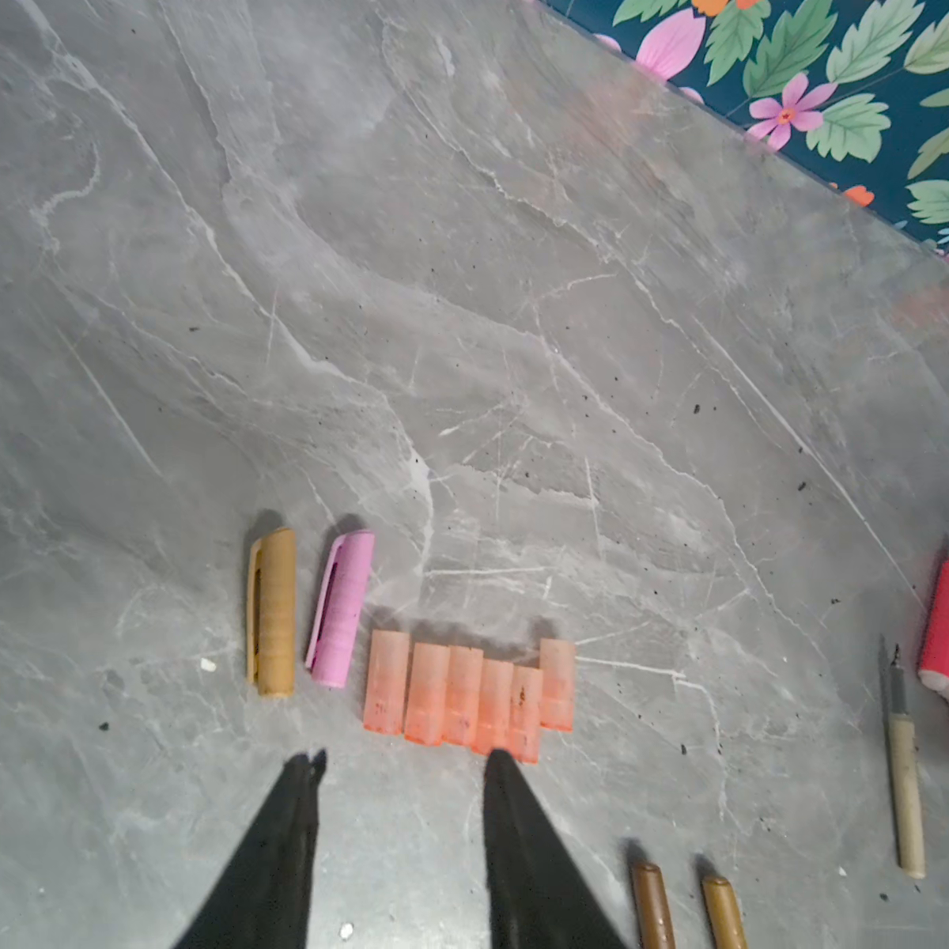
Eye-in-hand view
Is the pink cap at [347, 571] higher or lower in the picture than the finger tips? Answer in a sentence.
In the picture, the pink cap at [347, 571] appears higher than the finger tips.
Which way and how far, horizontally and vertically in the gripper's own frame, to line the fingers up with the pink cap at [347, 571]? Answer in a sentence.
It's 1.0 in left and 1.5 in down in the gripper's frame.
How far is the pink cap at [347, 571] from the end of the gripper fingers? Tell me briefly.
approx 4.7 in
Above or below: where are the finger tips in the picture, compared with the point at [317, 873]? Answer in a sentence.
In the picture, the finger tips are above the point at [317, 873].
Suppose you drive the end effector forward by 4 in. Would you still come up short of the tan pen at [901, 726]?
yes
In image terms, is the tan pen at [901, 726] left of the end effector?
no
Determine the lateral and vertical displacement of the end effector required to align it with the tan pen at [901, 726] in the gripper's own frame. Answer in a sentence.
The in-plane displacement from the gripper axis to the tan pen at [901, 726] amounts to 12.3 in right and 7.6 in down.
